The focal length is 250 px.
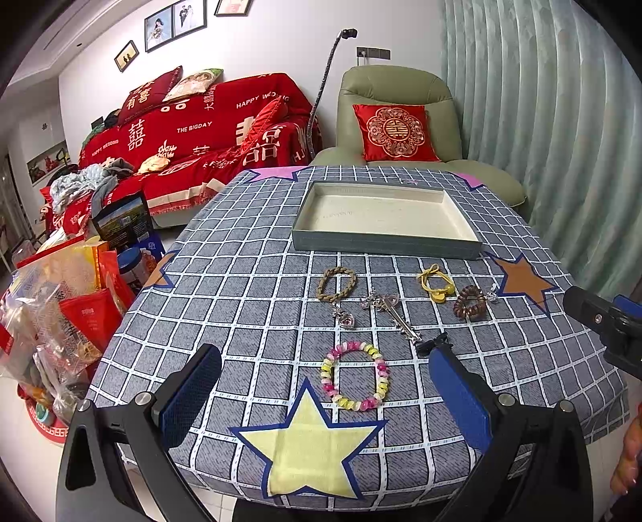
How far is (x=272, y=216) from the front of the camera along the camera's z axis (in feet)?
1.51

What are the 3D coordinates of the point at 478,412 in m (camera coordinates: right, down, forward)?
(0.050, 0.045, 0.059)

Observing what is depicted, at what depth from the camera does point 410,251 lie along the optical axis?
13.63 inches

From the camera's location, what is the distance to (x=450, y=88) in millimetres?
1232

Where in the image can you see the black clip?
[431,344]

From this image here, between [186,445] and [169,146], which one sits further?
[169,146]

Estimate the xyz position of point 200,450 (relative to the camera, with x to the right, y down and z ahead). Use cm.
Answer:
(-10.9, 15.3, 15.6)

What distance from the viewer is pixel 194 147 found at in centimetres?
146.3

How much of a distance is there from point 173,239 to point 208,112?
0.96 metres

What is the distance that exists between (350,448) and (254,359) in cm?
12.7

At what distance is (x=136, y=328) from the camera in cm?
25.4

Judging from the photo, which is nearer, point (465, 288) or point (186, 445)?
point (186, 445)

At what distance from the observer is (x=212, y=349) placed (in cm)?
9.8

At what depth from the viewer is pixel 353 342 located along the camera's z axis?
24.0 centimetres

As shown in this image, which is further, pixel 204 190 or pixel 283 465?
pixel 204 190

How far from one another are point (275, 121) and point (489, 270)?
4.106 feet

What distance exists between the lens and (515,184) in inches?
31.71

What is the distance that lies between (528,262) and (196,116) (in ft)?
6.69
